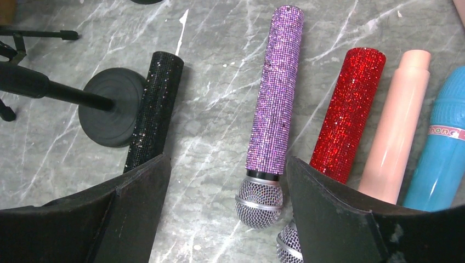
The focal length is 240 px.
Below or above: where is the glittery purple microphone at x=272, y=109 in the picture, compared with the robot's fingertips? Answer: Above
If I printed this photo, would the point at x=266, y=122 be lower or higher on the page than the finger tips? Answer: Higher
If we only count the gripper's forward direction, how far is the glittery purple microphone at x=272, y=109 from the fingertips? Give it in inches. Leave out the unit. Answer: 3.6
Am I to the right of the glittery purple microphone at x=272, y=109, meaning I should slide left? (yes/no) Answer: No
